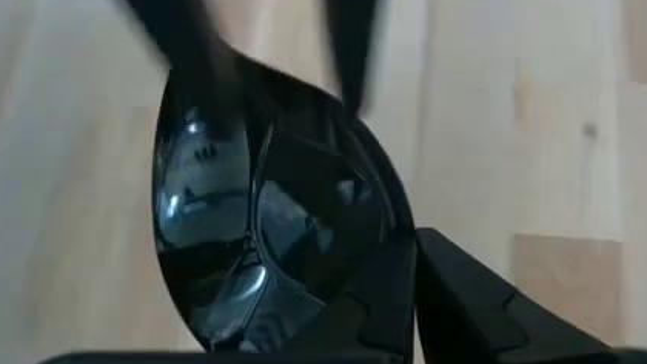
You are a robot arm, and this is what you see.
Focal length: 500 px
[request] Need depth of the point at (48, 324) from the camera.
[reply] 23.6 cm
[request] Can you tell if the point at (34, 279) is more than 10 cm away from the camera? (Y/N)
[reply] Y
[request] How far is the point at (164, 195) from me, looking through this camera?
[reply] 12.6 cm
[request] For the point at (177, 236) and the point at (476, 224), which is farther from the camera?
[reply] the point at (476, 224)
[request] Camera-to-point at (59, 168) range?
[reply] 25.6 cm
[request] Please tell me the depth of the point at (396, 289) as seen from the camera.
[reply] 7.5 cm
